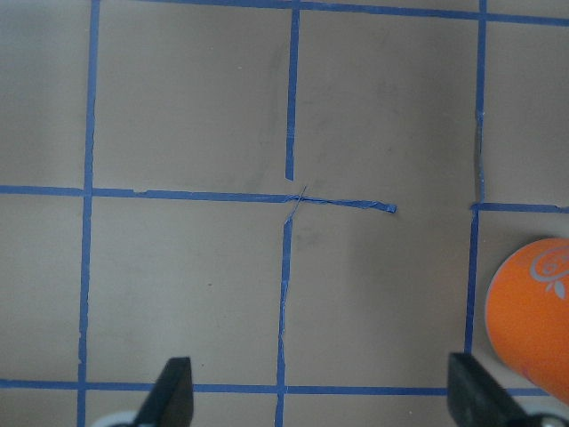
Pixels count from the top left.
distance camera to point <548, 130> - 0.521 meters
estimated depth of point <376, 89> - 0.510 meters
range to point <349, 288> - 0.515 meters
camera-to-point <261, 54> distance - 0.503 meters
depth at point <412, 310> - 0.519 meters
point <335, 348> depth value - 0.516 meters
